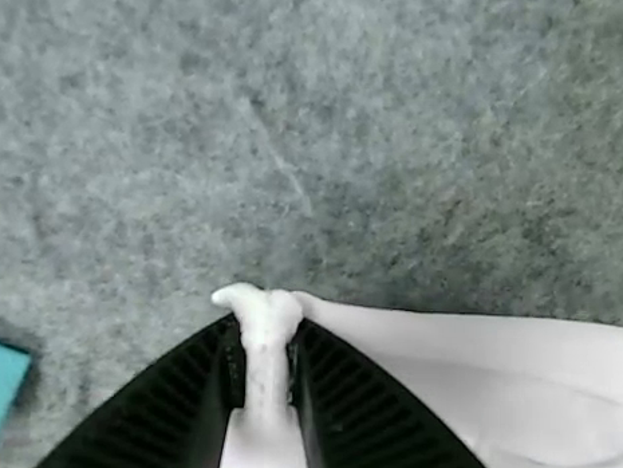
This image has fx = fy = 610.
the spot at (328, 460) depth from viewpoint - 9 cm
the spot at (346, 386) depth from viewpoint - 11 cm
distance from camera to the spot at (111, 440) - 9 cm
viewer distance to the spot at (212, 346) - 12 cm
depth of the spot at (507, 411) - 13 cm
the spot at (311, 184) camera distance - 12 cm
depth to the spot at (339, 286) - 12 cm
